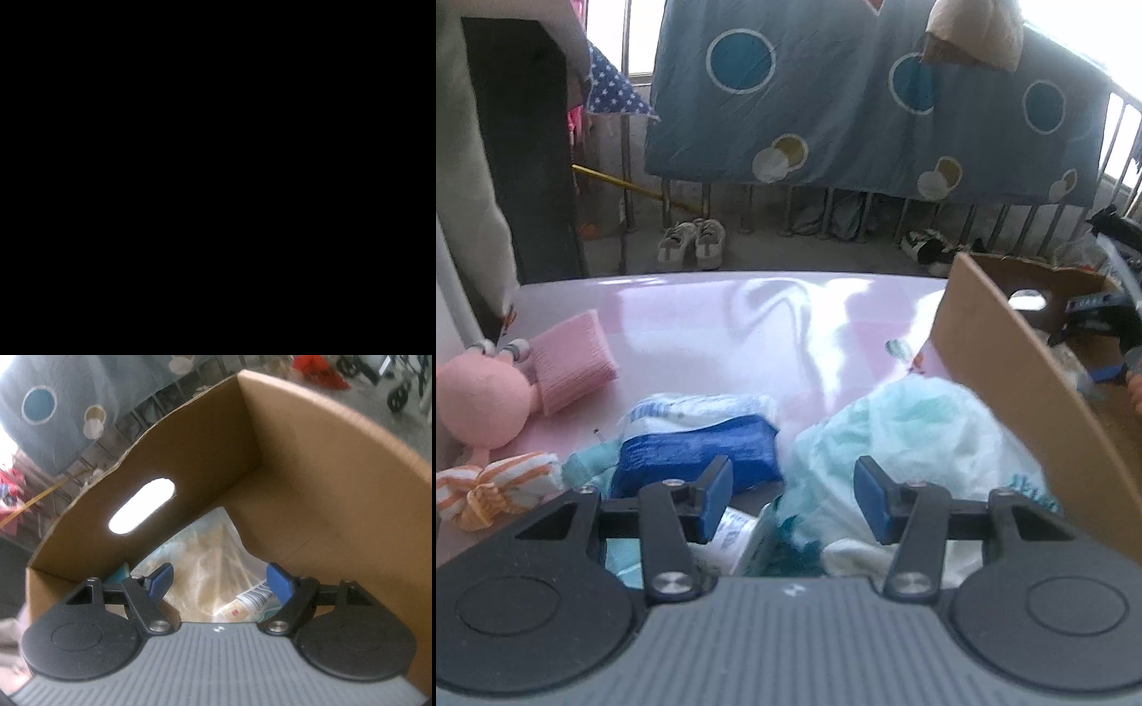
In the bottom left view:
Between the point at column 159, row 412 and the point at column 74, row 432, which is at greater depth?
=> the point at column 159, row 412
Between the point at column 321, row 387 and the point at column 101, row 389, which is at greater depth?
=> the point at column 321, row 387
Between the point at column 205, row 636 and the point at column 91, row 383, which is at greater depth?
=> the point at column 91, row 383
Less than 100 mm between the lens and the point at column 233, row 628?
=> yes
